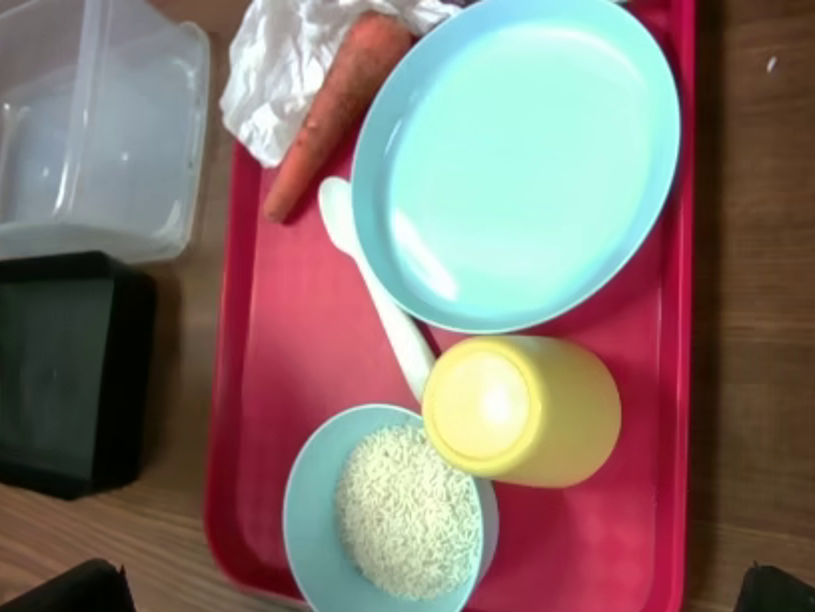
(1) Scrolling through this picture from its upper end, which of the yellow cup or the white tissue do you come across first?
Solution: The white tissue.
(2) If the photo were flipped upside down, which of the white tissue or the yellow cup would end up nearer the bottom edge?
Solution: The white tissue.
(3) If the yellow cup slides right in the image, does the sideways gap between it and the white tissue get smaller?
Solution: No.
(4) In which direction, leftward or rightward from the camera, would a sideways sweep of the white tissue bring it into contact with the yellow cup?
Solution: Rightward.
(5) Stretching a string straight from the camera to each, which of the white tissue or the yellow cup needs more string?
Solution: The white tissue.
